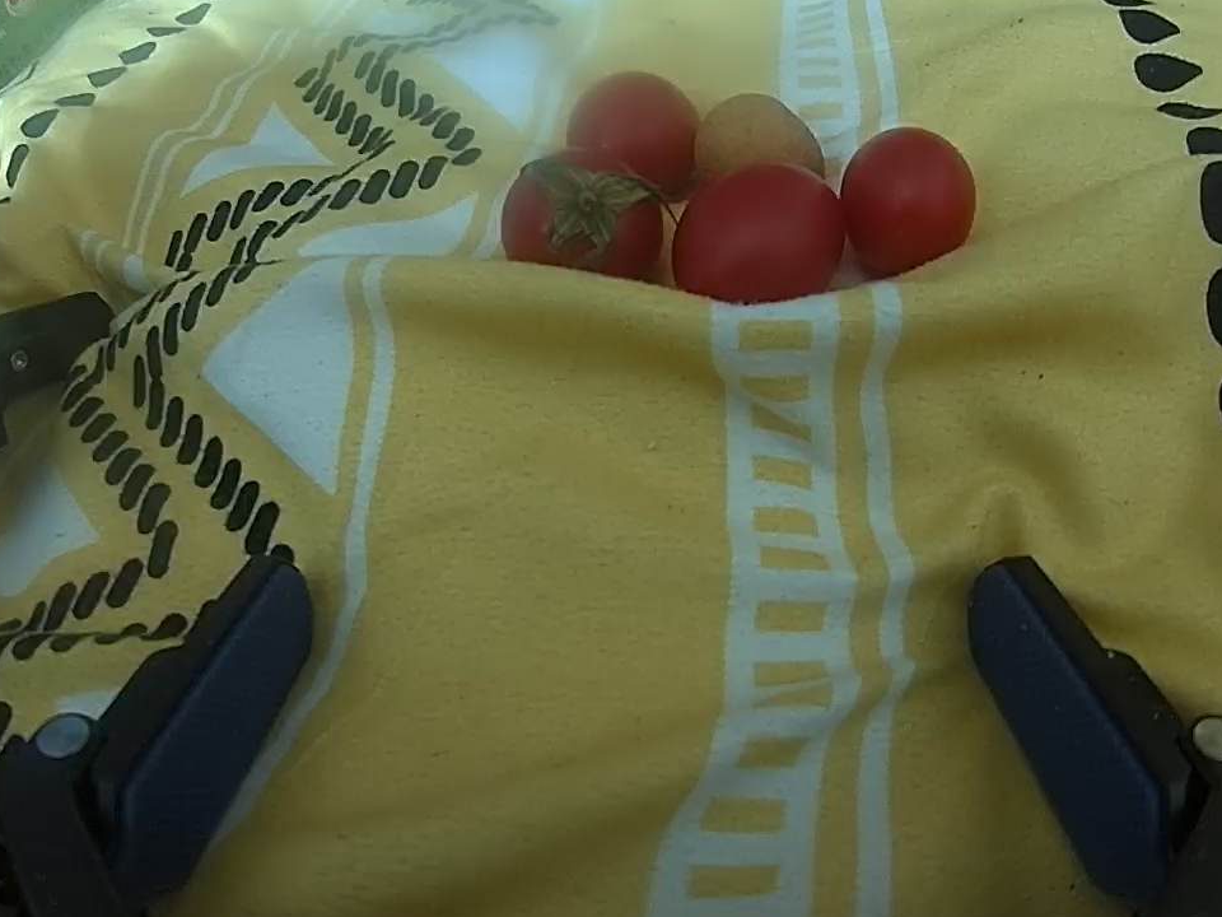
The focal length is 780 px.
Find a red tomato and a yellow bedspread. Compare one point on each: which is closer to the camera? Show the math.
Red tomato: pixel (761, 234), depth: about 11.7 cm
Yellow bedspread: pixel (640, 850), depth: about 7.0 cm
Depths: 7.0 < 11.7
Closer to the camera: yellow bedspread
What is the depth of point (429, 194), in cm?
16.2
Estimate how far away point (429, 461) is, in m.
0.113
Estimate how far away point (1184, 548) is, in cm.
8.8
